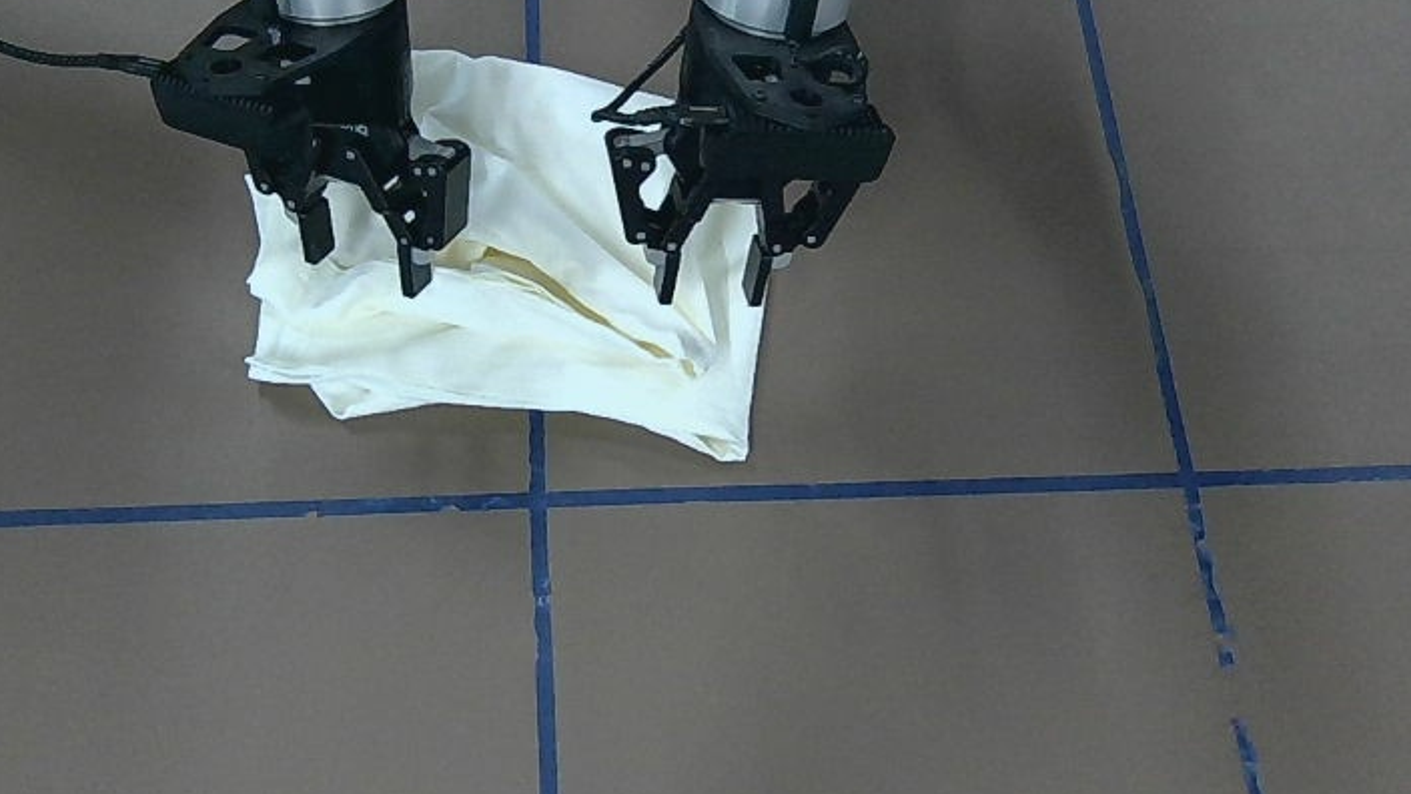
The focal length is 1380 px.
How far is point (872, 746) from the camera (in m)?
0.782
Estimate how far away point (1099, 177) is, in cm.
95.1
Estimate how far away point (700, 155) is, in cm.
71.3
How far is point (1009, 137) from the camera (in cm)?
96.2
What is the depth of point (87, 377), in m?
0.849
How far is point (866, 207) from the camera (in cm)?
92.8
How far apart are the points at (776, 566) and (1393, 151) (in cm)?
53.9
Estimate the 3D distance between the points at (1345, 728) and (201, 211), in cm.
76.6
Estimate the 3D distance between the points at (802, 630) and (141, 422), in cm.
41.9
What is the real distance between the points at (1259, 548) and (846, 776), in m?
0.295
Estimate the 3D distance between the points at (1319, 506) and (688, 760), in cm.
42.0
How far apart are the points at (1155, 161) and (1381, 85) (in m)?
0.186
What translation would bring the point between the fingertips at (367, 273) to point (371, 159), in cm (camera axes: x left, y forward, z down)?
-1.6, -7.4, -5.9
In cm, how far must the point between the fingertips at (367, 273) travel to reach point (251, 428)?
12.2
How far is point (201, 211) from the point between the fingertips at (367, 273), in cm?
15.3
